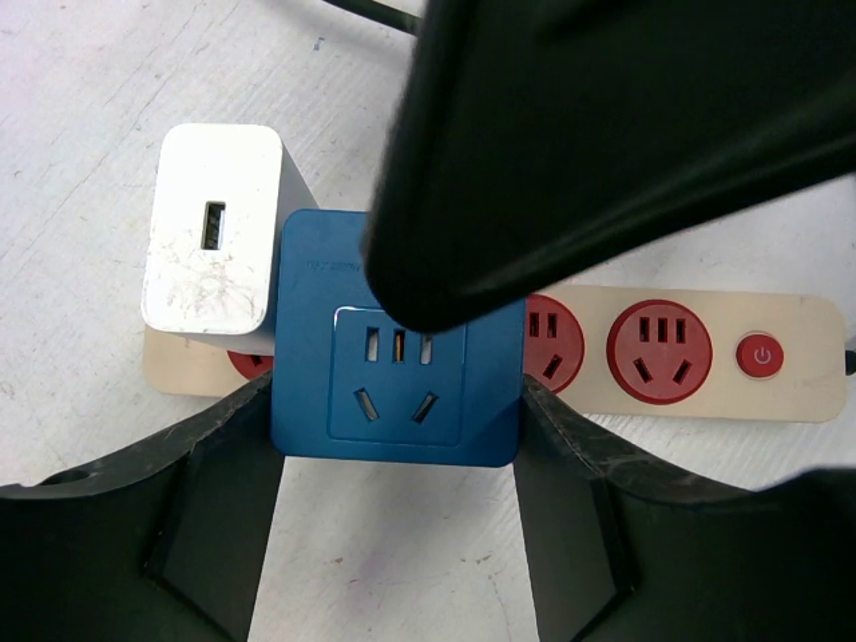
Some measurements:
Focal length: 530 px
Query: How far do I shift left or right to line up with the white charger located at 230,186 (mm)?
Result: 42 millimeters to the left
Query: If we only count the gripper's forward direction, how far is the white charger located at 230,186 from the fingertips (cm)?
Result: 2.8 centimeters
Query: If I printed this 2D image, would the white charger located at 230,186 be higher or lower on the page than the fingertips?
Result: higher
